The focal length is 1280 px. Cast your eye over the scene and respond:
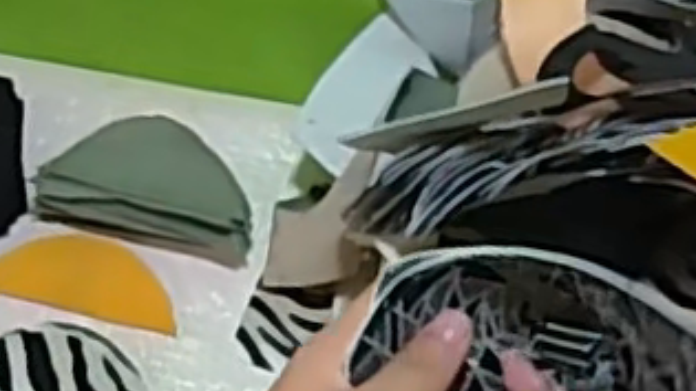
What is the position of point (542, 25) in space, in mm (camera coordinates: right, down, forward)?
(90, -79, 602)

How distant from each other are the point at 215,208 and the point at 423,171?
7.16 inches

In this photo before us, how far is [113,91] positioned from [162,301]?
148 millimetres

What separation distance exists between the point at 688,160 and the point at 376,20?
0.824 feet

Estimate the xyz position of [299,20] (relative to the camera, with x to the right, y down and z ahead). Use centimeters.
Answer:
(-2.8, -9.9, 72.6)

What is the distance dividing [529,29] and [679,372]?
0.873 feet

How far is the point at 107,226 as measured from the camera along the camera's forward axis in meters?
0.70

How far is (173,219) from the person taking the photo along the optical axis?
696 mm

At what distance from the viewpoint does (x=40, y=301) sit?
0.69 meters

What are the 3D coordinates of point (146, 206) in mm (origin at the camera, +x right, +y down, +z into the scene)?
(-110, 6, 695)

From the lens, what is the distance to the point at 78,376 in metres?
0.66

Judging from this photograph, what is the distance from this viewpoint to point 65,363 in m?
0.66

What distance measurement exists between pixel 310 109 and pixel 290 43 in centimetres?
7.0

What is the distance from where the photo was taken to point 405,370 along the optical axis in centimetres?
38.8

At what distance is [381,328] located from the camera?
1.282 ft

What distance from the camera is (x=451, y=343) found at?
397 millimetres

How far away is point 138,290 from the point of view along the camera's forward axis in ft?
2.28

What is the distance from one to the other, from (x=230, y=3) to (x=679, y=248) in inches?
11.22
